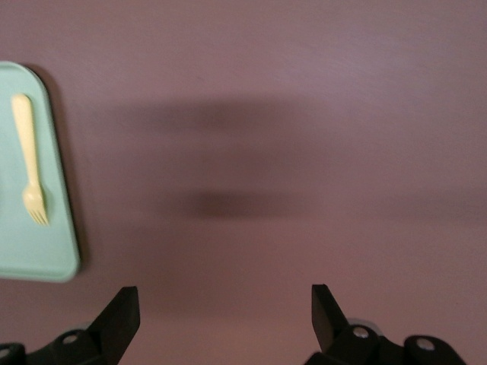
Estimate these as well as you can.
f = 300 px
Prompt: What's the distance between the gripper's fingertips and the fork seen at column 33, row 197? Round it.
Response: 32 centimetres

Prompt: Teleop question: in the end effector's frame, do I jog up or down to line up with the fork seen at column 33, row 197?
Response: up

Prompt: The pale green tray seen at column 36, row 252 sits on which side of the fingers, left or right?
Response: left

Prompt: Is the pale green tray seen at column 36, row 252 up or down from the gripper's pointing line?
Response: down

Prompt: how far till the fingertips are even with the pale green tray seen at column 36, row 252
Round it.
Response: 22 centimetres

